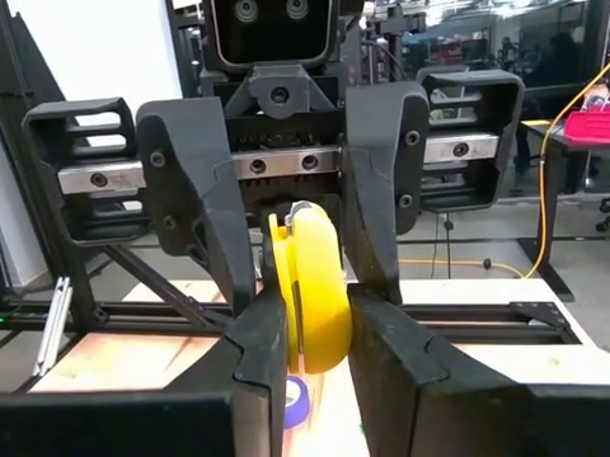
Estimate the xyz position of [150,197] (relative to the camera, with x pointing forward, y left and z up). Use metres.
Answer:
(0.148, 0.057, 0.012)

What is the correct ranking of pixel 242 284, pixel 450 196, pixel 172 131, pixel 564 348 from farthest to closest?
pixel 564 348
pixel 450 196
pixel 172 131
pixel 242 284

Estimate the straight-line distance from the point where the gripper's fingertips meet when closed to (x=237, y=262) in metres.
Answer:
0.025

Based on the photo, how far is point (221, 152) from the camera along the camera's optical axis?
0.132 metres

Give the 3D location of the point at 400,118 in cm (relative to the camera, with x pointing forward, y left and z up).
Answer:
(14.5, -3.3, 3.8)

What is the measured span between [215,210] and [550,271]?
283.4 cm

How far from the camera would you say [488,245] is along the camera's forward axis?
9.453 feet

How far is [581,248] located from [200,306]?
2900 millimetres

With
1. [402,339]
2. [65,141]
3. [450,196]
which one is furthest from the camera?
[450,196]

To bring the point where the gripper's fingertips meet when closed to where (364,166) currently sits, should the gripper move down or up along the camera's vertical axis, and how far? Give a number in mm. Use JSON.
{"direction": "up", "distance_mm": 39}

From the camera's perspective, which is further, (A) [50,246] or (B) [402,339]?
(A) [50,246]

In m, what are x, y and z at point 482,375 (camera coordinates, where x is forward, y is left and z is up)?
(0.062, -0.026, -0.022)

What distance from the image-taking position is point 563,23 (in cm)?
336.1

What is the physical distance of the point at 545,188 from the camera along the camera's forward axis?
2294 millimetres

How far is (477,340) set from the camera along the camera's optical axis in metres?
0.581

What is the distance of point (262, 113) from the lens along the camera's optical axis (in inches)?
6.35

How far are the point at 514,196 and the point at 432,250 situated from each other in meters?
1.320

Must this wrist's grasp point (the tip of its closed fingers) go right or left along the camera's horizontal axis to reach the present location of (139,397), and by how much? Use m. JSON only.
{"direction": "left", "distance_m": 0.018}

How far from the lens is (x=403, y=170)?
16.1cm

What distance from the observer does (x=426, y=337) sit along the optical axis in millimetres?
75

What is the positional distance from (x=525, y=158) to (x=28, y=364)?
12.732ft

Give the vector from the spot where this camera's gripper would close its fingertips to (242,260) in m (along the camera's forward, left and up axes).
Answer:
(0.005, 0.021, 0.010)

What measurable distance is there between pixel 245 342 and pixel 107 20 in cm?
396.5

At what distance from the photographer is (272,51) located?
17.0 centimetres

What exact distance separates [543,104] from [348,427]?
3.687m

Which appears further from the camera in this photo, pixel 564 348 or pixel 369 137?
pixel 564 348
